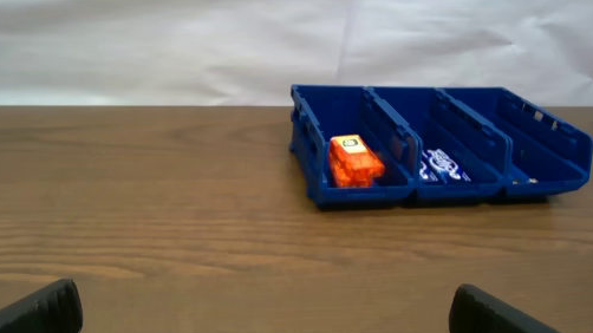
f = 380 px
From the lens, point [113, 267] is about 30.6 centimeters away.
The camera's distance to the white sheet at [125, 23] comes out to 51.5 centimeters.
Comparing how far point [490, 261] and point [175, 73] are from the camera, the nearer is point [490, 261].
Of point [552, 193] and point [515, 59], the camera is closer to point [552, 193].
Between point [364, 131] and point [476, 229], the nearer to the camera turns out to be point [476, 229].
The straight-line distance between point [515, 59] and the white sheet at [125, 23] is 62.0 centimeters.
